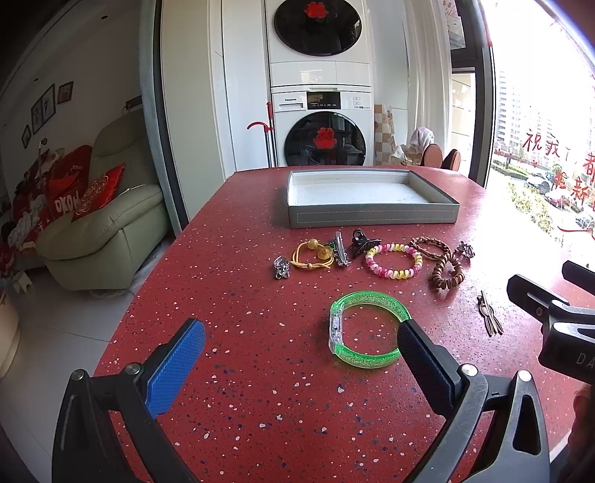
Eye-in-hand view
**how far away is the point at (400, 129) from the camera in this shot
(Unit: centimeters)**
Approx. 131.2cm

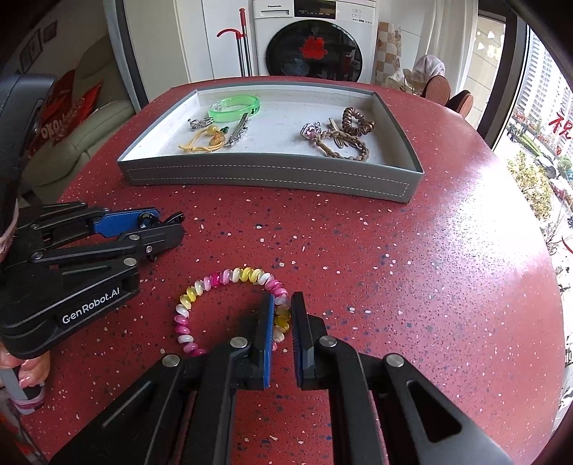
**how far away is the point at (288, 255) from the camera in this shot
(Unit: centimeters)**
Approx. 15.0cm

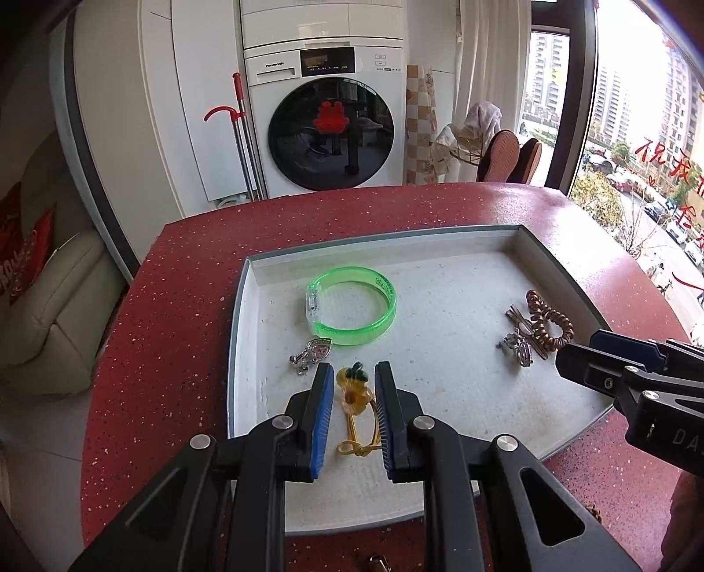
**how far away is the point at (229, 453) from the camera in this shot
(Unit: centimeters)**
Approx. 6.6cm

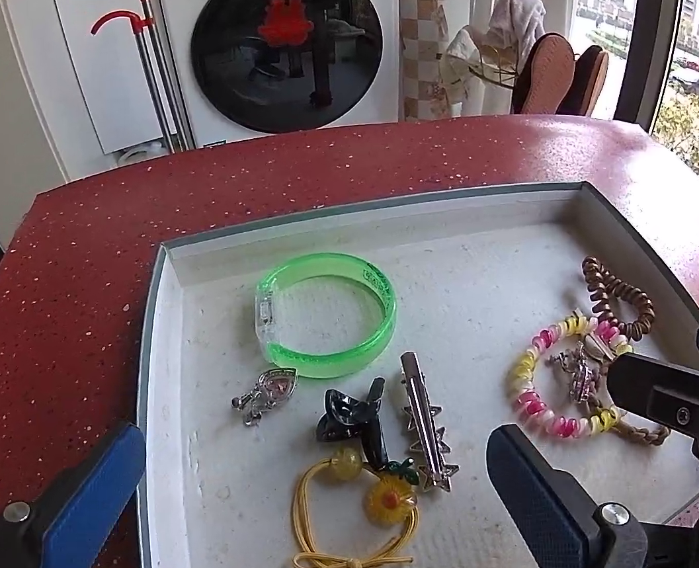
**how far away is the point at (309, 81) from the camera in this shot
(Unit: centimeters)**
Approx. 100.2cm

